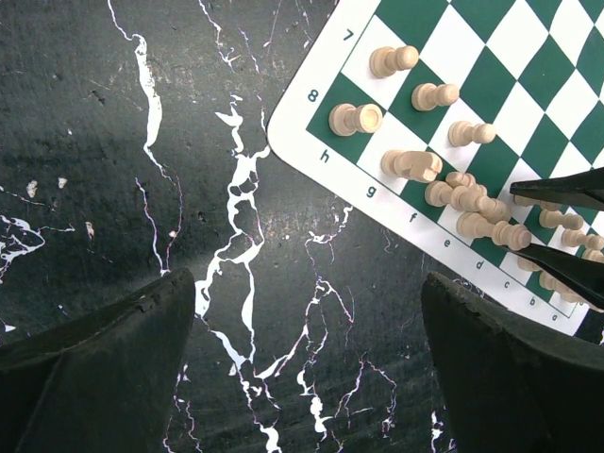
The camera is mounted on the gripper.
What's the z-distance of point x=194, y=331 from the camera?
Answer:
Roughly 221 millimeters from the viewpoint.
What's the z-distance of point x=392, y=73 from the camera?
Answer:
Roughly 220 millimeters from the viewpoint.
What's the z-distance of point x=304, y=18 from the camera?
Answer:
Roughly 207 millimeters from the viewpoint.
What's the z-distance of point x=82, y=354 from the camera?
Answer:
Roughly 78 millimeters from the viewpoint.
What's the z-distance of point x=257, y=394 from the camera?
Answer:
Roughly 244 millimeters from the viewpoint.
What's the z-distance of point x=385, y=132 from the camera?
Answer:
Roughly 238 millimeters from the viewpoint.
